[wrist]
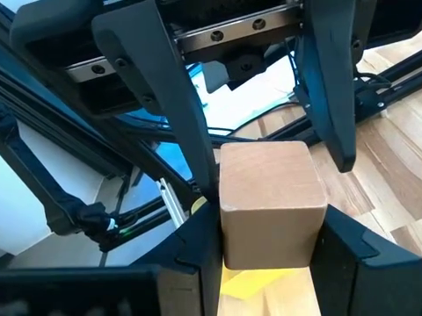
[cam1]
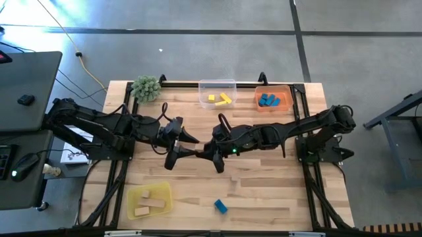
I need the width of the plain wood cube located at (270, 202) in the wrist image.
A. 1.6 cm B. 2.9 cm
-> B. 2.9 cm
